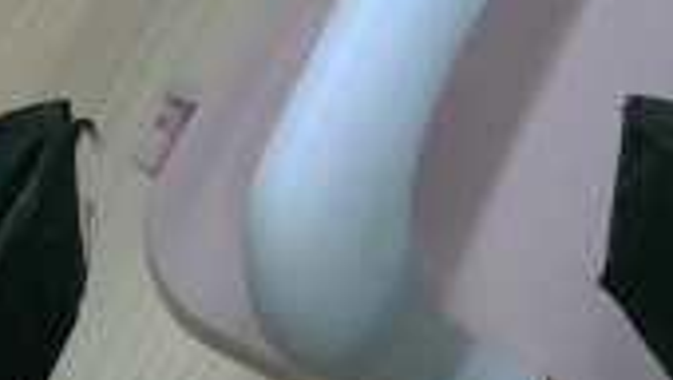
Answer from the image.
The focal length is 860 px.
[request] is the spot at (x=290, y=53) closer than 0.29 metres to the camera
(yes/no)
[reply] yes
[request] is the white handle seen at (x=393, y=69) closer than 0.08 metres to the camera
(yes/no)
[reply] no
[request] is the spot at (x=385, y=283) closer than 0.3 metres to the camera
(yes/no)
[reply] yes
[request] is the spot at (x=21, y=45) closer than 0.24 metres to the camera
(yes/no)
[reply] no
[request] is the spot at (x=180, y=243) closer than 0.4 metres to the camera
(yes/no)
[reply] yes
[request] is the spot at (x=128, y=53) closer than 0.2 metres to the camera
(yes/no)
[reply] no
